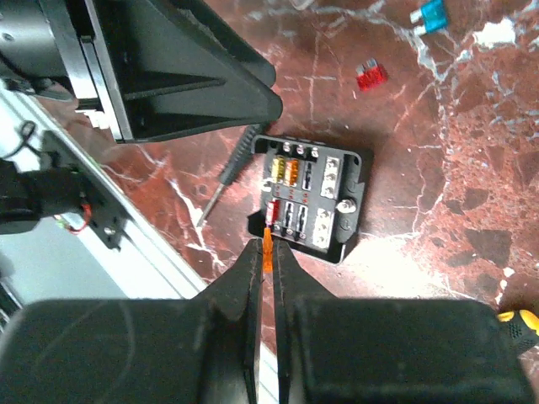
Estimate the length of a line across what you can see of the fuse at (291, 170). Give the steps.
Physical size ≈ 2.0 cm
Endpoints: (289, 186), (293, 159)
Apparent size = √((293 - 289)² + (186 - 159)²) = 27 px
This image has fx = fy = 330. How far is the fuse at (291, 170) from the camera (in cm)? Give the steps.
Distance from the camera = focal length · physical size / apparent size = 330 · 2.0 / 27 = 24.4 cm
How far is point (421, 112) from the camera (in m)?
0.22
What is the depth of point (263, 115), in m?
0.18
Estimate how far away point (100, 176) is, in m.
0.44
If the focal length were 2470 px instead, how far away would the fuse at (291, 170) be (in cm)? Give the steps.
Distance from the camera = focal length · physical size / apparent size = 2470 · 2.0 / 27 = 183.0 cm
